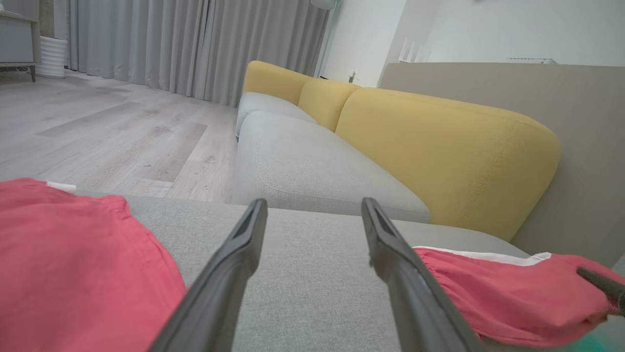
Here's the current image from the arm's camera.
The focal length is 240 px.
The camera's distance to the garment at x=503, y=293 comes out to 23.8 cm.
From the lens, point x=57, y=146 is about 106.3 cm away.
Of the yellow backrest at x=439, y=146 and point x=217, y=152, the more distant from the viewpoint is point x=217, y=152.
